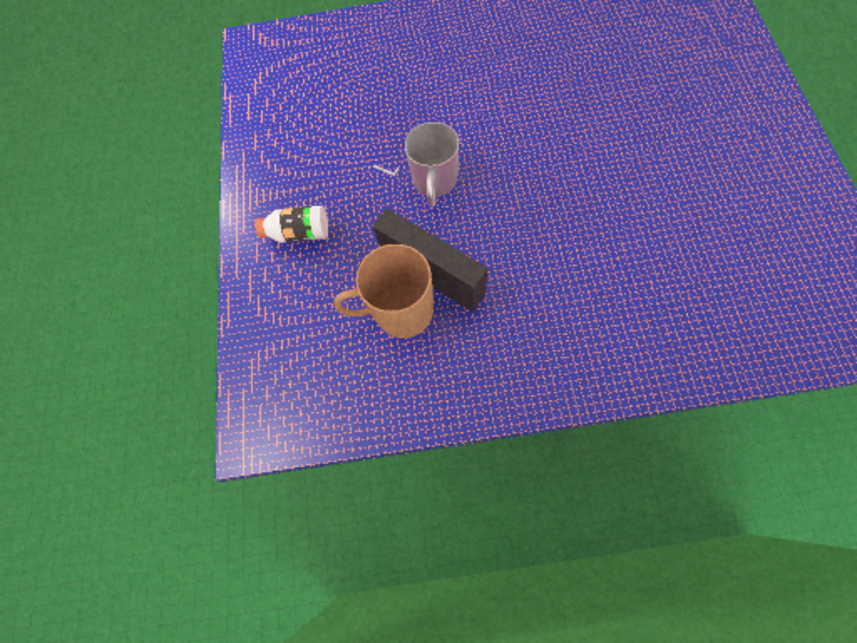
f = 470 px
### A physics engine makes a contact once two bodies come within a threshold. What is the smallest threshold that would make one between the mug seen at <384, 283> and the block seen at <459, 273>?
7mm

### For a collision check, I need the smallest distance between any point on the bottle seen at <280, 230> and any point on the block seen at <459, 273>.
92mm

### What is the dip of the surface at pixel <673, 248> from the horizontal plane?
0 degrees

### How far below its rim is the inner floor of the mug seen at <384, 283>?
113mm

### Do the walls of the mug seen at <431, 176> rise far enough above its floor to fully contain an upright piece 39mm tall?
yes

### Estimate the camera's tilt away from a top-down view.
20 degrees

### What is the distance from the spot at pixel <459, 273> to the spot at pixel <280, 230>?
296mm

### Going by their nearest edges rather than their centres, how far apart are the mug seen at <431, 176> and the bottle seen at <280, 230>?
149mm

